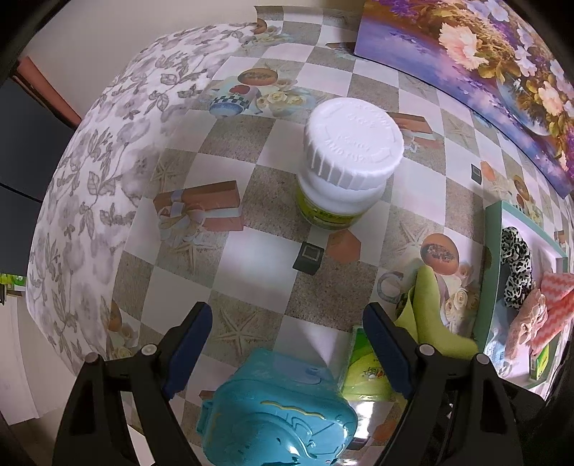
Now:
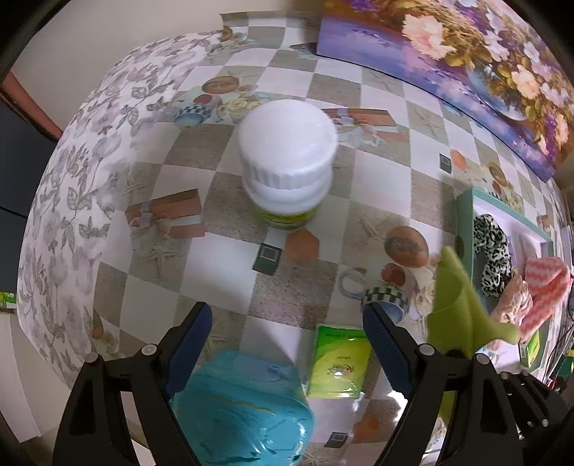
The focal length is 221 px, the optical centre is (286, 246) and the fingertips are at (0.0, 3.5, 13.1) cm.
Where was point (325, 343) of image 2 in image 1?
[362, 346]
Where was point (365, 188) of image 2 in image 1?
[405, 193]
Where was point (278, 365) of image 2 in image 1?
[315, 366]
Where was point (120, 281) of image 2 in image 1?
[144, 272]
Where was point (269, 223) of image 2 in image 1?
[315, 221]
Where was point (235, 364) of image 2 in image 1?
[275, 365]
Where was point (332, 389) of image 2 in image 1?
[363, 392]
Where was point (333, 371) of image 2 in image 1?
[368, 374]
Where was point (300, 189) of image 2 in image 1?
[365, 190]
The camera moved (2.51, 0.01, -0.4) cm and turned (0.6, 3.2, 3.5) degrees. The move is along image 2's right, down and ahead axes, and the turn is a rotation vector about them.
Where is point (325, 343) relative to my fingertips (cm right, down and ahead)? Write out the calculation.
In image 1: (362, 346)
Lens distortion: too large to triangulate
Depth by eye ≈ 15.6 cm
Right of the camera ≈ 3.0 cm
Down from the camera ≈ 7.5 cm
From the fingertips = (right, down, depth) - fingertips = (3.0, 7.5, 15.6) - (0.0, 3.5, 13.1) = (3.0, 4.0, 2.5) cm
Between the fingers? no
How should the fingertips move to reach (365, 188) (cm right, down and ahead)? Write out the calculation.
In image 1: (405, 193)
Lens distortion: too large to triangulate
Depth by eye ≈ 20.1 cm
Right of the camera ≈ 7.8 cm
Down from the camera ≈ -5.7 cm
From the fingertips = (right, down, depth) - fingertips = (7.8, -5.7, 20.1) - (0.0, 3.5, 13.1) = (7.8, -9.2, 7.0) cm
Between the fingers? no
